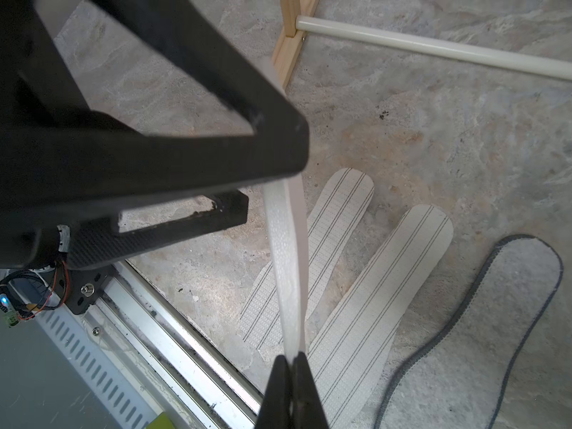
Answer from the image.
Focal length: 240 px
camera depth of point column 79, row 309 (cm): 29.8
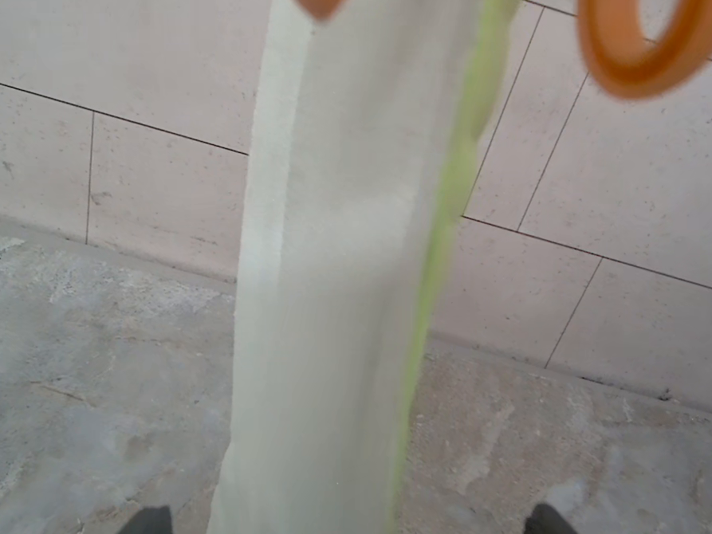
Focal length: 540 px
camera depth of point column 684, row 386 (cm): 38.6
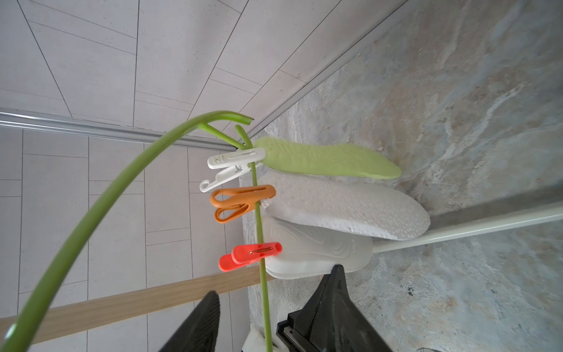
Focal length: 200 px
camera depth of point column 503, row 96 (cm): 22.1
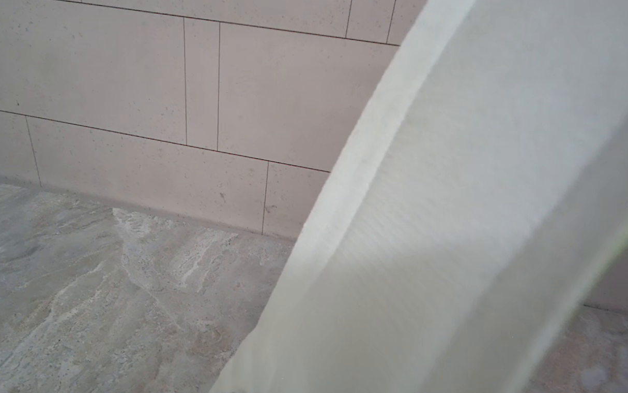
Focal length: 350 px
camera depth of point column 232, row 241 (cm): 35.7
